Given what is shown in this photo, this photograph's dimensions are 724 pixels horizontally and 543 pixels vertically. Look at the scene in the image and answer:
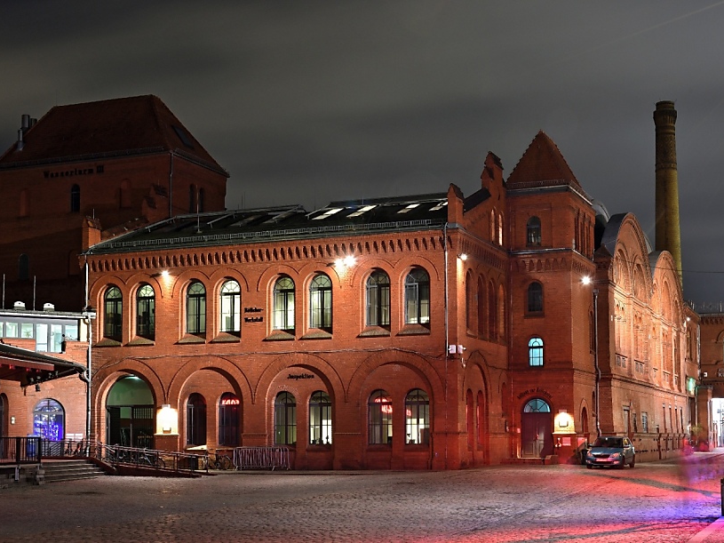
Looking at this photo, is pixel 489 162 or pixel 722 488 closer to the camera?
pixel 722 488

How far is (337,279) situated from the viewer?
4921 centimetres

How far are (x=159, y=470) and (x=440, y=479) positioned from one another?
34.3 ft

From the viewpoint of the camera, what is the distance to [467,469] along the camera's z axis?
46.0 meters

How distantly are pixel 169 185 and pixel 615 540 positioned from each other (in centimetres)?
4555

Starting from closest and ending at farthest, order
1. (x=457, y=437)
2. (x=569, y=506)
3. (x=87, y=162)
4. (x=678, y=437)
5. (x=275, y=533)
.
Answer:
(x=275, y=533), (x=569, y=506), (x=457, y=437), (x=87, y=162), (x=678, y=437)

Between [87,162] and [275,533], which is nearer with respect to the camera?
[275,533]

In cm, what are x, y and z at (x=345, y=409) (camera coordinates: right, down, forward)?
(-70, 573, 4815)

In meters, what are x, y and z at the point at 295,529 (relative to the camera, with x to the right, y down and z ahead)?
(-1.26, 4.87, 21.85)

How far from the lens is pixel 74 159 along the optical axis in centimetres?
6262

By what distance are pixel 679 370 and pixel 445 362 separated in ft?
120

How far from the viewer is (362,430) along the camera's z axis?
47.7 m

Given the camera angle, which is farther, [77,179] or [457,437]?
[77,179]

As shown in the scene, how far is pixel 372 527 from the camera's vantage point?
22.1 m

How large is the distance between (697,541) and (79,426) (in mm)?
38010

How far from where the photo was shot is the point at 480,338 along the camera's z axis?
50806mm

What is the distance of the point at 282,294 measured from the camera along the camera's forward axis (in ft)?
166

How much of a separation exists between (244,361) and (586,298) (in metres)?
18.2

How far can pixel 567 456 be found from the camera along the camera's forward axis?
175 feet

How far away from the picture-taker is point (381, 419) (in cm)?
4798

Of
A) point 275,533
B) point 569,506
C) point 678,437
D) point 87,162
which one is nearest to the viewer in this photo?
point 275,533

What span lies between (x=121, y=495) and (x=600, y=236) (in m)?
39.8

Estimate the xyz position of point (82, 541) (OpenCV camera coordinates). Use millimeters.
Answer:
(-4839, 4670, 19967)
